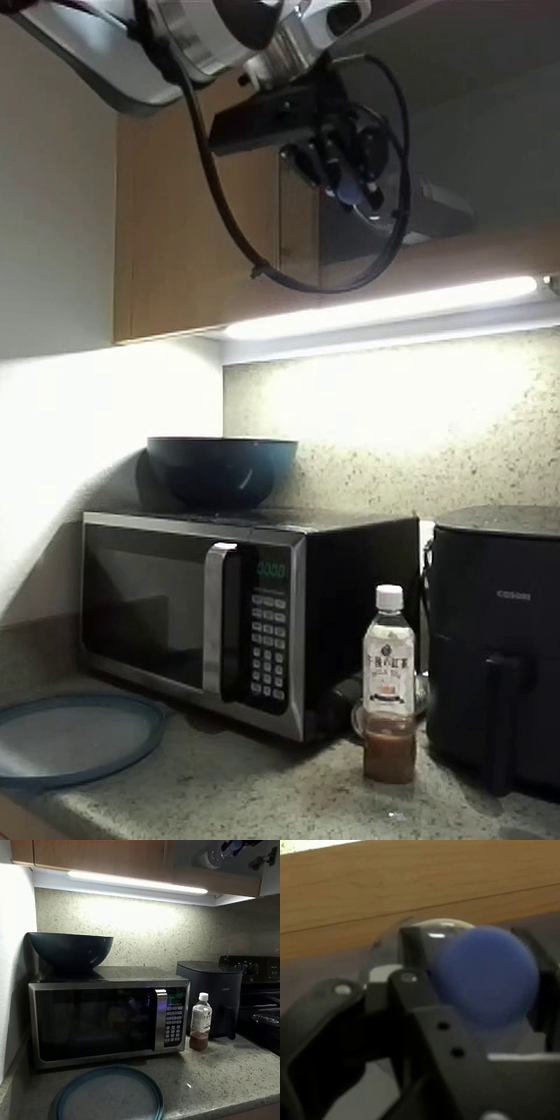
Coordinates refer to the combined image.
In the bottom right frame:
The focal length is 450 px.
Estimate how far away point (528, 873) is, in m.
0.279
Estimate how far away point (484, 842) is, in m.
0.283
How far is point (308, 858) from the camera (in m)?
0.286
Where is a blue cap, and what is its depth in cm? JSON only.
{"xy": [486, 976], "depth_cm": 13.5}
